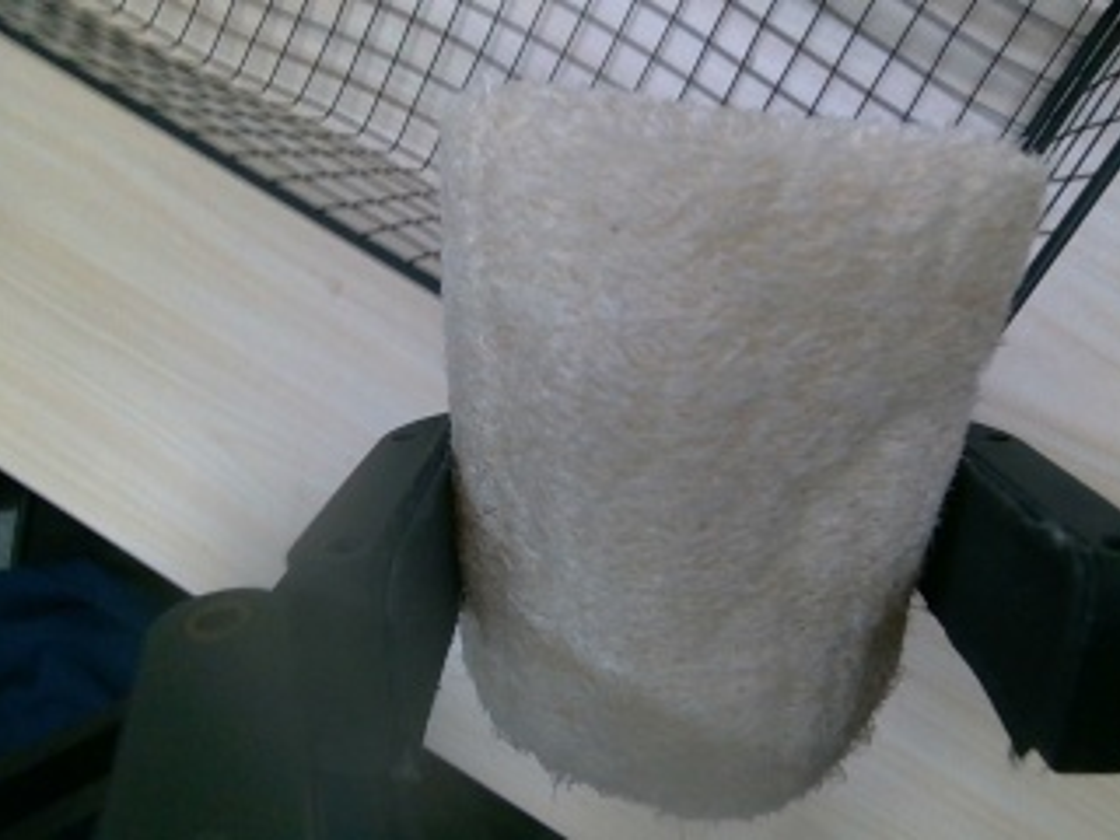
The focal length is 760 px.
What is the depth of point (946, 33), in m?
0.214
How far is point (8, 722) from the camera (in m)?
0.393
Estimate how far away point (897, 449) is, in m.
0.064
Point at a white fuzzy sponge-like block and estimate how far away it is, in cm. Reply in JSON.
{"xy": [729, 274], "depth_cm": 5.5}
